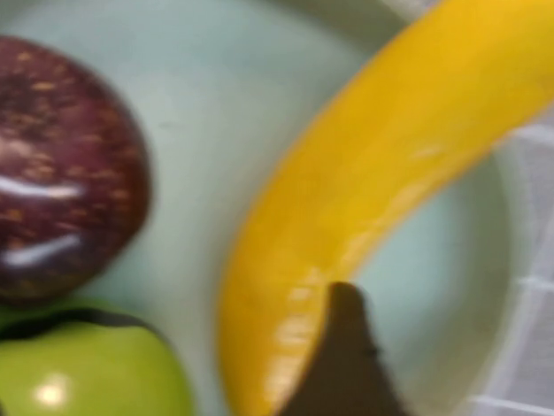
(1) From this vantage point, how far off is the point at 449,107? I need it in meters.
Solution: 0.123
(2) How much distance separates the camera from the point at 81,168? I need it in meters.
Solution: 0.140
(3) What distance separates the point at 66,180 from the camera? I need it in meters.
Solution: 0.138
(4) Pick the nearer of the point at 26,273 and the point at 539,128.
Solution: point at 26,273
(5) How far apart are the point at 26,273 and the point at 81,168 in real space, point to point? I need it in meters.
Solution: 0.032
(6) Quick check: how far is the point at 449,107 from the point at 404,203? I need it in meters.
Solution: 0.025
(7) The point at 404,203 or the point at 181,96: which one is nearer the camera?
Solution: point at 404,203
(8) Could you work out the distance between the point at 181,96 and the point at 539,128? I need it in meters.
Solution: 0.111
